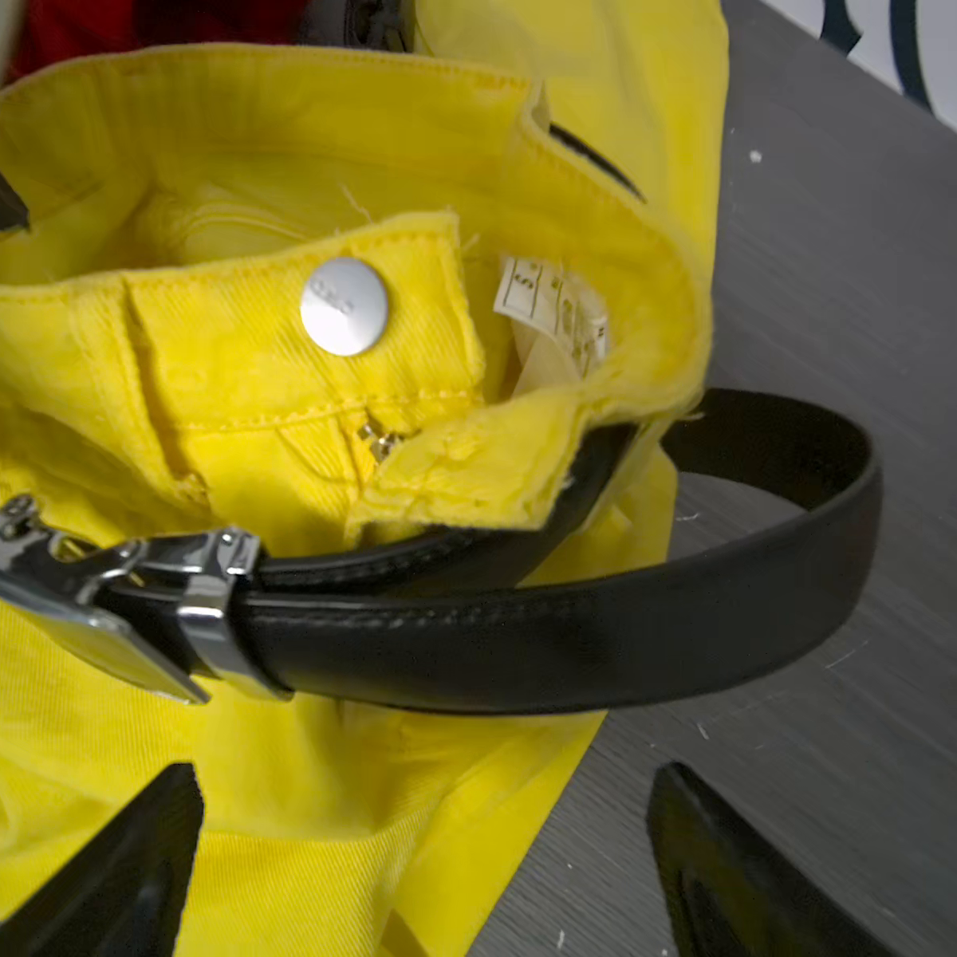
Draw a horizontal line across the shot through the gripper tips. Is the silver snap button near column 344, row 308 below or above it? Above.
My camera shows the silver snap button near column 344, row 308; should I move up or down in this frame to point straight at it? Up.
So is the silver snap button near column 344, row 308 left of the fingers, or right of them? Left.
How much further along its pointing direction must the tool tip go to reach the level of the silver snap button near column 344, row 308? 2.2 inches.
